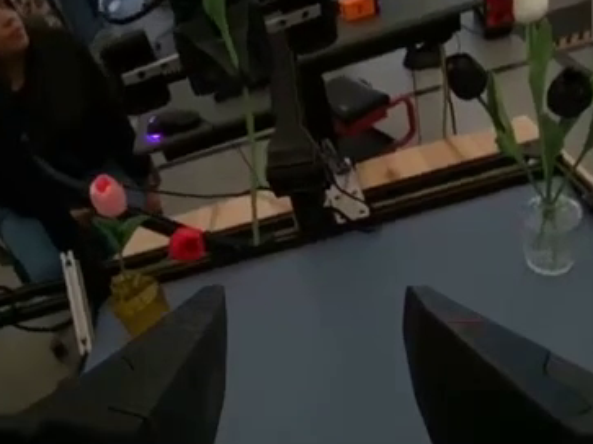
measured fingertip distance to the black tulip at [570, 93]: 0.41 m
